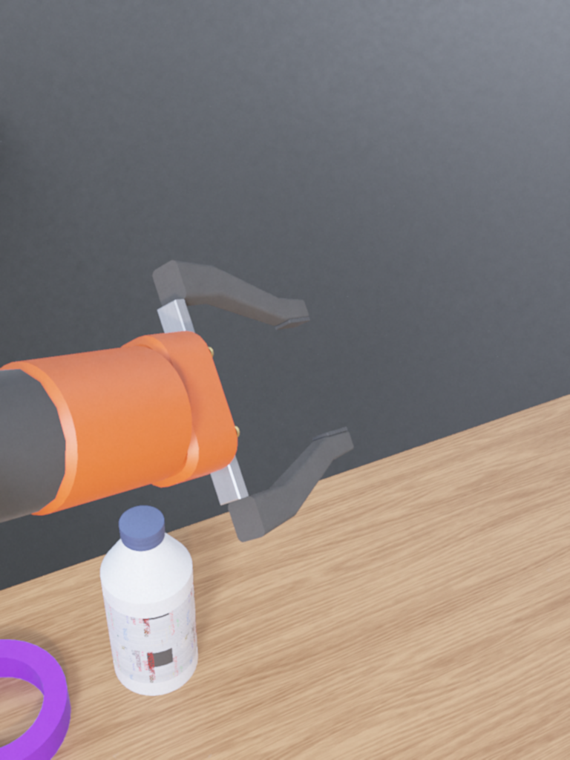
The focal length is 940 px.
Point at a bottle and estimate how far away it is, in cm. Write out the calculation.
Position in the image: (150, 605)
Edges: (104, 603), (193, 596)
Apparent span = √((193 - 104)² + (603 - 596)²) = 89 px
True span ≈ 6.2 cm
Depth = focal length · true span / apparent span = 940 · 6.2 / 89 = 65.5 cm
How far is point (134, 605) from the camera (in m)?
0.63
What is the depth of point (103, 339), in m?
2.16
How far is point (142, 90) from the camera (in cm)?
339.8
